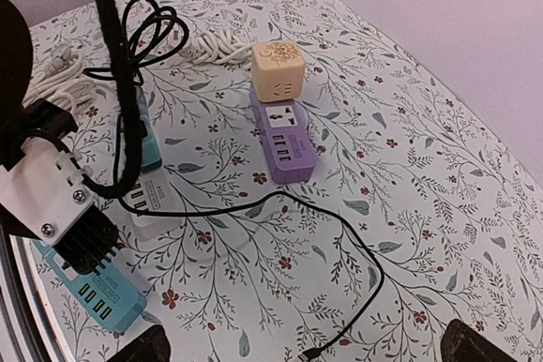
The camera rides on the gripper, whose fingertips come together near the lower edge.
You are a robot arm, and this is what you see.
gripper advance to level with the block seen at (278,60) = 31.3 cm
claw tip to the lavender adapter seen at (288,148) distance = 28.5 cm
pre-approach fingertip alignment for the block seen at (278,60) = Left 2.7 cm / up 6.6 cm
